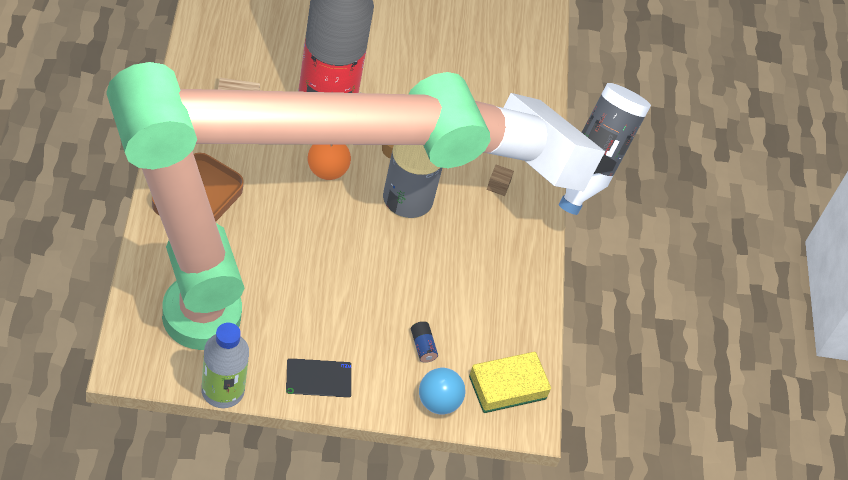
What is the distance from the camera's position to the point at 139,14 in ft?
10.904

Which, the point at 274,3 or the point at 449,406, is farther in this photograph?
the point at 274,3

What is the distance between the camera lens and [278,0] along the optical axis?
2.416m

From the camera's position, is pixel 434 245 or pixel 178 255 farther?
pixel 434 245

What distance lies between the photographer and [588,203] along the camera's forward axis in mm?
3206

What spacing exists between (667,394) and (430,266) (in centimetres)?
95.7

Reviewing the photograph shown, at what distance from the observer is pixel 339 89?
2188mm

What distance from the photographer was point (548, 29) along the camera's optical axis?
247.1 cm

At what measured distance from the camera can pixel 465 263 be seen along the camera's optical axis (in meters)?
2.171

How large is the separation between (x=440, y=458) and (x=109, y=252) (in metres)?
0.753

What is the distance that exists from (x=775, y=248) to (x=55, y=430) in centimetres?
151.1

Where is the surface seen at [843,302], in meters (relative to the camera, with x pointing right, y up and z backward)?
(0.809, -0.121, -2.955)

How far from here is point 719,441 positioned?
9.550ft

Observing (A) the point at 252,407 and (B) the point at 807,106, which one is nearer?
(A) the point at 252,407

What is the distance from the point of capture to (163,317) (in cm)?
201.7

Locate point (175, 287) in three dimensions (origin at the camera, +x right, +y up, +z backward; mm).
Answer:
(-329, -63, -2030)

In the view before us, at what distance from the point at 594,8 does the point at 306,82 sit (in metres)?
1.498
